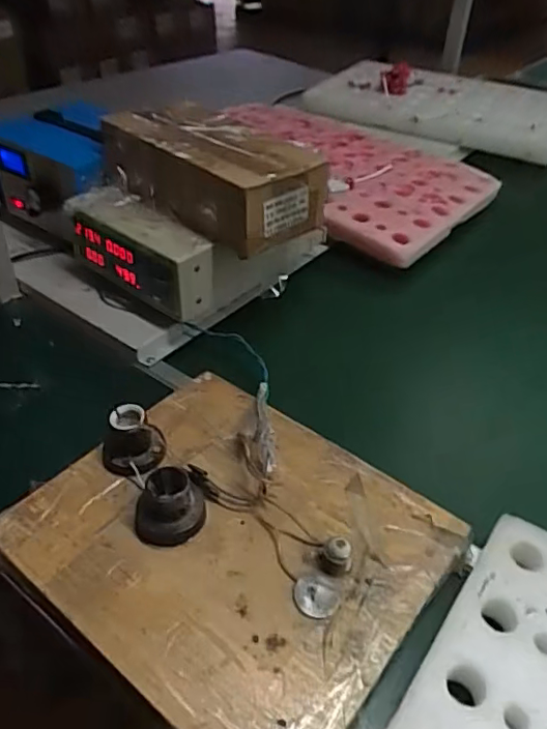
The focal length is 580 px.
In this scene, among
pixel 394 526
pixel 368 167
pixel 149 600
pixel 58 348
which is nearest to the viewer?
pixel 149 600

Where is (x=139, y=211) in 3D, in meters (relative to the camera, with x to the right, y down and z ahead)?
(-0.164, -0.187, 0.714)

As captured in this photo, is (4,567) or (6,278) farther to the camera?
(6,278)

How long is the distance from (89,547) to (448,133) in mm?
1146

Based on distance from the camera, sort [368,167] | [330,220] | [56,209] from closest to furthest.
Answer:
[56,209], [330,220], [368,167]

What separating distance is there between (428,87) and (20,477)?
4.323 ft

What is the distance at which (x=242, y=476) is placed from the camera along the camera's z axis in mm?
557

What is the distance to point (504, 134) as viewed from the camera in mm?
1231

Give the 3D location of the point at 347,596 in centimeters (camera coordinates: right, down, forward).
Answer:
(5.9, 18.6, 46.5)

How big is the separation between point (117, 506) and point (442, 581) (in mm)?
287

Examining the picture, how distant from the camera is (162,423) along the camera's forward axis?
1.989 feet

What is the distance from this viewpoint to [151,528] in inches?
19.58

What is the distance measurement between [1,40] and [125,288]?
5.996 ft

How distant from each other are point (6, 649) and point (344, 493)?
0.839m

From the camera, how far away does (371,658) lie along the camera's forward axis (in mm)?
431

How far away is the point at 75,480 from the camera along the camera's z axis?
550mm

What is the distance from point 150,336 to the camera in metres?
0.735

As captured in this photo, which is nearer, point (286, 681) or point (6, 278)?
point (286, 681)

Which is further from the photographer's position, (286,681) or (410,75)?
(410,75)

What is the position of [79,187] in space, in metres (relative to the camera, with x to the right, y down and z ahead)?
(-0.249, -0.227, 0.749)

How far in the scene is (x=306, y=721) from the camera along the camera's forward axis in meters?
0.397

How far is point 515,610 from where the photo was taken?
44.2 cm

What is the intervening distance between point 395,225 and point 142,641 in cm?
69.5
